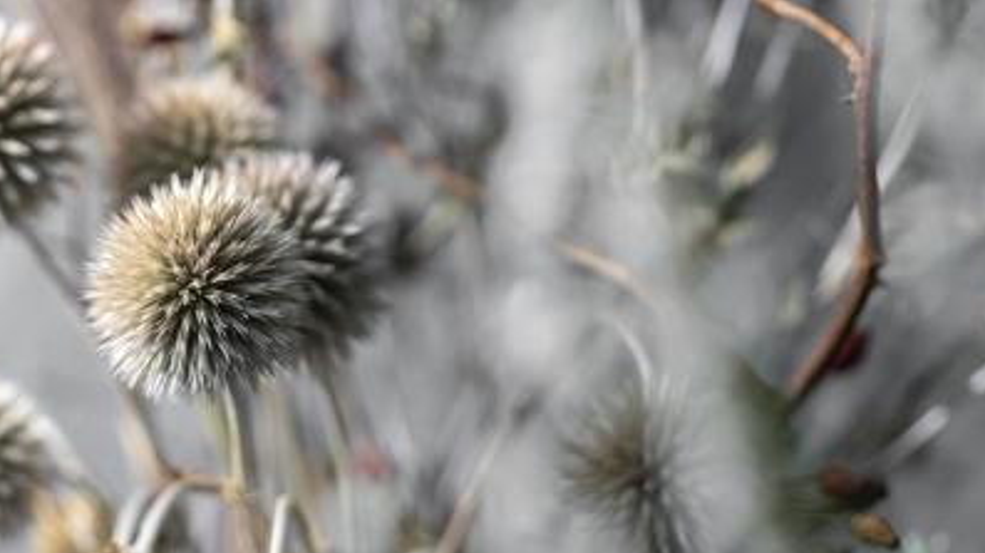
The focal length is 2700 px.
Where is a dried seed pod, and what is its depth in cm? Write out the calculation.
Position in the image: (197, 288)
Edges: (105, 353), (284, 226)
Size in pixels = √((284 − 105)² + (353 − 226)²) = 219 px
Real size ≈ 3.8 cm
Depth = focal length × real size / size in pixels = 2700 × 3.8 / 219 = 46.8 cm
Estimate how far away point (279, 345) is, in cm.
47.5
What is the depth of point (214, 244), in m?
0.47
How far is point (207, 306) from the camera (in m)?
0.47
